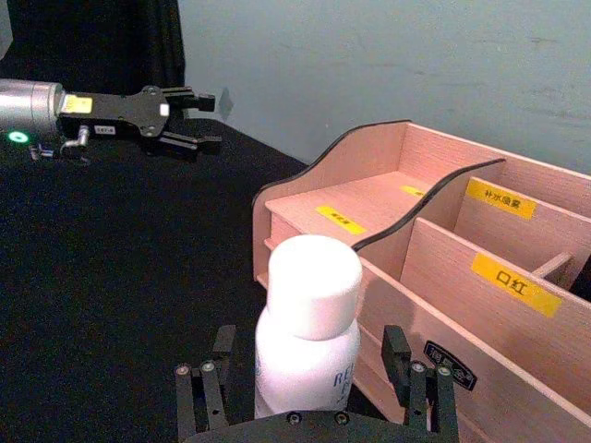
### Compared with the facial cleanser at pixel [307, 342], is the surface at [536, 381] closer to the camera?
no

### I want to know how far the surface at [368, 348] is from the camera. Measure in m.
0.260 m or so.

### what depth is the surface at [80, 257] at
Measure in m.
I'd estimate 0.370 m.

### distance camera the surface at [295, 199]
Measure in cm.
Its depth is about 32.6 cm.

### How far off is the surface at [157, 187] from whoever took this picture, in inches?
The surface at [157, 187] sits about 20.8 in away.

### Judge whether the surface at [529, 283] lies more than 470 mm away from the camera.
no

